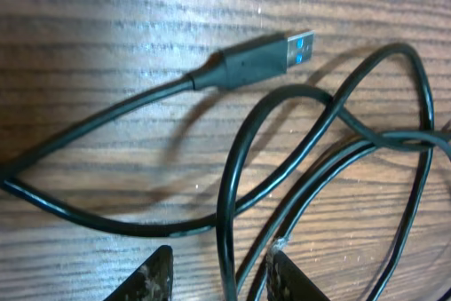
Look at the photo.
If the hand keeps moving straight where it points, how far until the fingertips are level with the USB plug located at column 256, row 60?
3.5 centimetres
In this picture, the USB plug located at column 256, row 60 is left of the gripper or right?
right
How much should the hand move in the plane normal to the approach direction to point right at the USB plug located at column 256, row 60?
right 1.2 centimetres / up 5.9 centimetres
